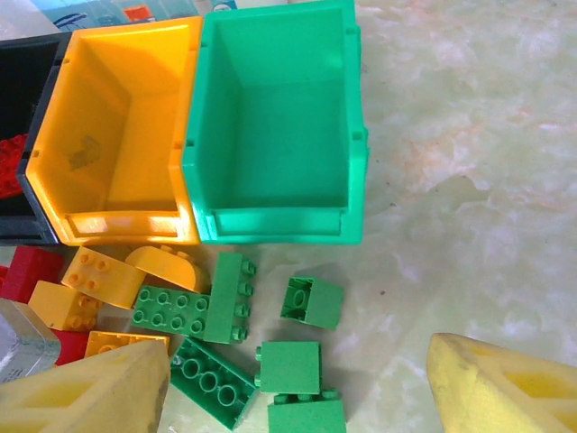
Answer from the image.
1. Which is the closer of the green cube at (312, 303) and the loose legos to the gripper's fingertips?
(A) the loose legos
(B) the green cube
B
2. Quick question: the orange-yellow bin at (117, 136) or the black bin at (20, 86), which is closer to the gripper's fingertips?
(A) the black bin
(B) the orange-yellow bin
B
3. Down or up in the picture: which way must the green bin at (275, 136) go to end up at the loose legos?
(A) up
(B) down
B
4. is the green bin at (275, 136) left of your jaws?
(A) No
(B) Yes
B
